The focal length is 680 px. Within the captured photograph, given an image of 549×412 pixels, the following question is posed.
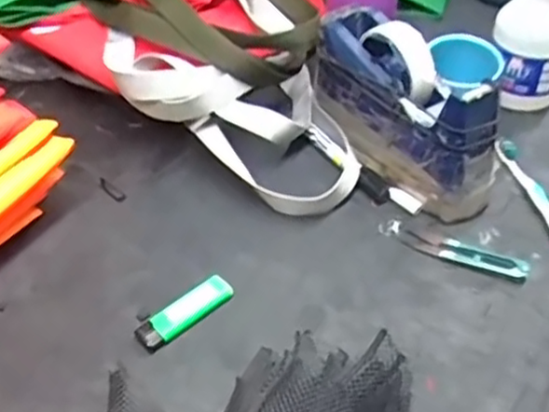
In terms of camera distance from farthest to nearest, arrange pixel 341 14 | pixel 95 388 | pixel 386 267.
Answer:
1. pixel 341 14
2. pixel 386 267
3. pixel 95 388

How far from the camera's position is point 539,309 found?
1.749 ft

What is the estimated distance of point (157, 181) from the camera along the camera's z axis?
63.6 centimetres

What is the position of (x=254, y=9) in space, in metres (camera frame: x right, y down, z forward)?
(-0.021, -0.207, 0.716)

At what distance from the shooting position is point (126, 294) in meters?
0.553

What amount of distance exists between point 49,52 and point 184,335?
0.353 m

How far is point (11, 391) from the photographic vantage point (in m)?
0.480

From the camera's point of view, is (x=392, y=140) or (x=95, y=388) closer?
(x=95, y=388)

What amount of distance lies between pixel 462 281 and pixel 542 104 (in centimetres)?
26.5

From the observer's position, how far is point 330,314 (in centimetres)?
52.9

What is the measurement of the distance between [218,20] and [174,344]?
37.4 cm

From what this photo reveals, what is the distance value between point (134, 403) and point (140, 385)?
1.5 cm

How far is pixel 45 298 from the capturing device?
1.812 ft

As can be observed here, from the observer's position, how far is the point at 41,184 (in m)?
0.580

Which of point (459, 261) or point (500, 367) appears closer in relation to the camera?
point (500, 367)

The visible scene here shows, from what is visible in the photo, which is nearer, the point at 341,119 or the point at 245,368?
the point at 245,368

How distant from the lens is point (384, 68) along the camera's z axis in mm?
612

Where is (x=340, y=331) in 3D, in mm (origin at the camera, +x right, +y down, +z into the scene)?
(50, 95, 518)

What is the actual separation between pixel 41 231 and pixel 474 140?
38.3cm

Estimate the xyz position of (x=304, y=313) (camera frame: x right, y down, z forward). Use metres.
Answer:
(0.023, 0.084, 0.532)

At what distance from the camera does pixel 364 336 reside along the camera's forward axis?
513 mm

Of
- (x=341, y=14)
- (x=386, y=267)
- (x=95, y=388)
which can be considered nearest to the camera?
(x=95, y=388)

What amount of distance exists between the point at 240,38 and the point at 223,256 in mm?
217
